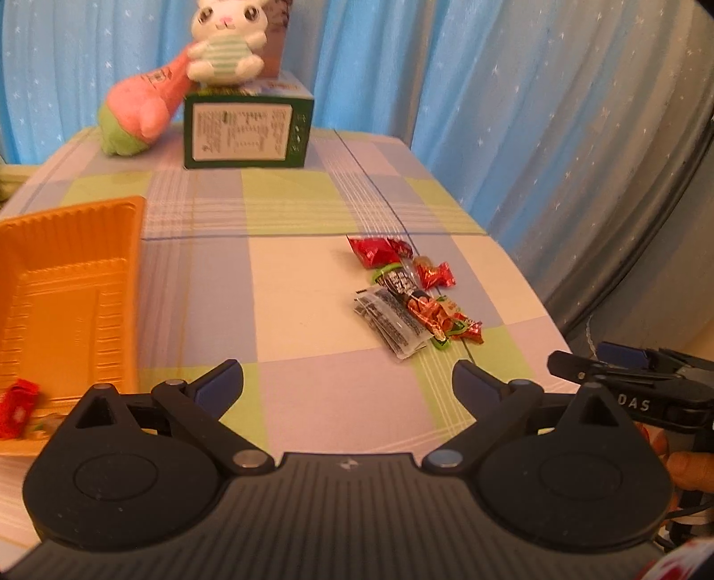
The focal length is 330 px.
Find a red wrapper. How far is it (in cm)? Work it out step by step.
Pixel: (375, 252)
Endpoints: (354, 253), (397, 253)
Size in the image = 397 - 354 = 43 px
Physical size ≈ 5.3 cm
Depth = focal length · physical size / size in the image = 330 · 5.3 / 43 = 40.7 cm
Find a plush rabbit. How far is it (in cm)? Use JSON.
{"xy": [226, 29], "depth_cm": 36.9}
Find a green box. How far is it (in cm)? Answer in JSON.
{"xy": [256, 123], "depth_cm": 46.0}
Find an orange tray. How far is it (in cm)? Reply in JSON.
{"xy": [68, 263], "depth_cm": 28.5}
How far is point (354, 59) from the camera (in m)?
0.716
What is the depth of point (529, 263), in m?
1.114
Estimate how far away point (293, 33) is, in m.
0.571
